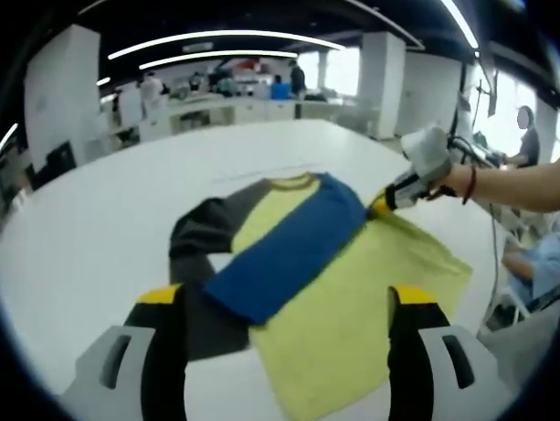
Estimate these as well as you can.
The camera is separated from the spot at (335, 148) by 67.5 centimeters.
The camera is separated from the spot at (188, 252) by 26.2 centimeters.
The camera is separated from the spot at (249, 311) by 20.2 centimeters.
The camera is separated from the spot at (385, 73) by 298.7 centimeters.
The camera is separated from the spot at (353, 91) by 409.4 centimeters.
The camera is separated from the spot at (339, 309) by 20.7 centimeters.
